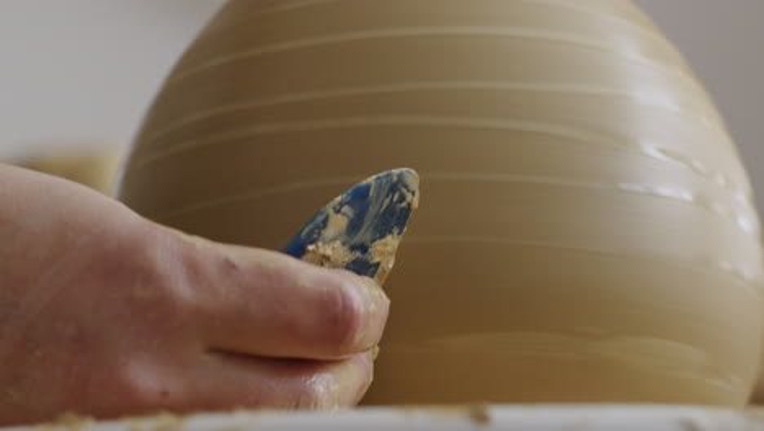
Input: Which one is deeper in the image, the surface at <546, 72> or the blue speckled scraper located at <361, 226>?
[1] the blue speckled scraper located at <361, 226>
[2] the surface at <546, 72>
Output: 2
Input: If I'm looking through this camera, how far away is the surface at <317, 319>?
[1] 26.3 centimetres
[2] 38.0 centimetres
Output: 2
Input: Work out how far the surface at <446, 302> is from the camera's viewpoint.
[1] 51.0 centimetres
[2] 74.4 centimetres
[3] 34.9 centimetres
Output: 1
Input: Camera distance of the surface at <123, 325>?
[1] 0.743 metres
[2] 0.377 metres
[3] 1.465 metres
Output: 2
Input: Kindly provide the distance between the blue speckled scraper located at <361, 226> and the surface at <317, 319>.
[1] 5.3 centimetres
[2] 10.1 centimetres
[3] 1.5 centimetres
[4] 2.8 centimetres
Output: 1
